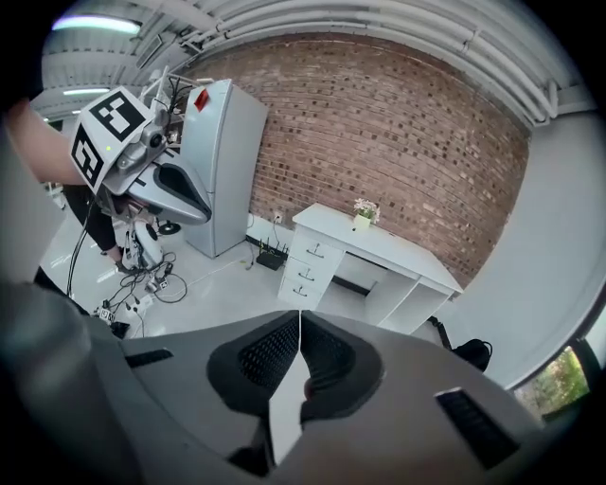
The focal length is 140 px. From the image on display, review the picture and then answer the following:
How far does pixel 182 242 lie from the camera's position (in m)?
1.41

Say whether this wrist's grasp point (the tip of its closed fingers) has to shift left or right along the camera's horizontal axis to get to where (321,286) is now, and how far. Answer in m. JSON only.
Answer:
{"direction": "right", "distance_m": 0.144}

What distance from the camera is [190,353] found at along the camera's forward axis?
1.65 inches

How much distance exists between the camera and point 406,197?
3.508 feet

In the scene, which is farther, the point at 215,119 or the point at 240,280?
the point at 240,280

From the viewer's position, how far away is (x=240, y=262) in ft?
4.71

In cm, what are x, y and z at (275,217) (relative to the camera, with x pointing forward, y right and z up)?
(159.9, -30.8, 27.1)

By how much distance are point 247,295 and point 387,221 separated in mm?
1414

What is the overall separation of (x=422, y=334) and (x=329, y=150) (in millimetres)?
2158

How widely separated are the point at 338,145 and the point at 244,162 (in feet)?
2.87

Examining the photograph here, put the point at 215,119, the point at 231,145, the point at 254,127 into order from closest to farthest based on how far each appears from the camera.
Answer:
the point at 215,119
the point at 231,145
the point at 254,127

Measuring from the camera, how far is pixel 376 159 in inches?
41.26

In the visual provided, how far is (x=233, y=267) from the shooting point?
1352mm

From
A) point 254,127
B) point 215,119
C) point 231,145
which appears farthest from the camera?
point 254,127

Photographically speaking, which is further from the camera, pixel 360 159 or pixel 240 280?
pixel 240 280

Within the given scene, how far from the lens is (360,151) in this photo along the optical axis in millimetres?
1066

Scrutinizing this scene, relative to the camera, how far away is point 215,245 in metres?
1.31

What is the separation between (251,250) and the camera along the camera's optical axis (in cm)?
166.9

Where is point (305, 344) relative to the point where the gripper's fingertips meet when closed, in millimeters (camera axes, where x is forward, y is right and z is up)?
(-9, 9, -27)

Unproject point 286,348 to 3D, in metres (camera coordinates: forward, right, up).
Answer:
(0.087, -0.011, -0.075)

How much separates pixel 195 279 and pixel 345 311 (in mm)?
1407

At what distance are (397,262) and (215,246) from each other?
5.008ft

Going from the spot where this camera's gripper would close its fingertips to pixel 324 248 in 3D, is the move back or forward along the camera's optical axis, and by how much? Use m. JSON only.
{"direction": "forward", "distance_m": 0.767}

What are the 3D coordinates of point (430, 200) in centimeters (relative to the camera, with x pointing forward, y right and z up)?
(99.4, 113.3, 36.2)

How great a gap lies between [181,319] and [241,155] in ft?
4.62

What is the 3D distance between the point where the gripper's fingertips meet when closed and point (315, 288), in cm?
96.2
